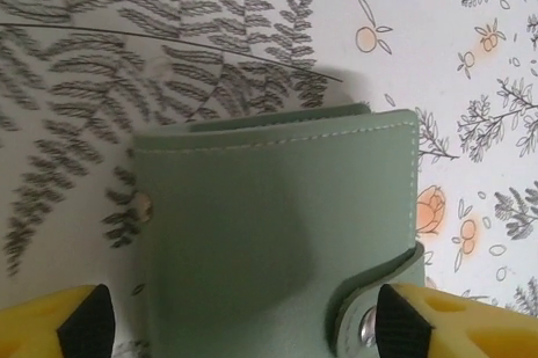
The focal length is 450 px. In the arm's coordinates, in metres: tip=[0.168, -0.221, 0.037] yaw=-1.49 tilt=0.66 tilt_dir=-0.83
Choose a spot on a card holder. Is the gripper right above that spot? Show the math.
Card holder: pixel (267, 243)
Going straight down, the gripper lands at: (231, 295)
Gap right in the image ≈ 0.008 m
Gap up in the image ≈ 0.011 m
Image right, in the arm's axes = (cos(yaw), sin(yaw)) = (cos(-1.49), sin(-1.49)) = (0.081, -0.997)
Image up, in the arm's axes = (-sin(yaw), cos(yaw)) = (0.997, 0.081)
Move = gap right × image right + gap up × image up = 0.008 × (0.081, -0.997) + 0.011 × (0.997, 0.081) = (0.012, -0.007) m
New position = tip + move = (0.168, -0.221) + (0.012, -0.007) = (0.180, -0.228) m
Length of the move = √(0.012² + (-0.007)²) = 0.014 m
Lined up (within 0.02 m)? 0.014 < 0.02, so yes
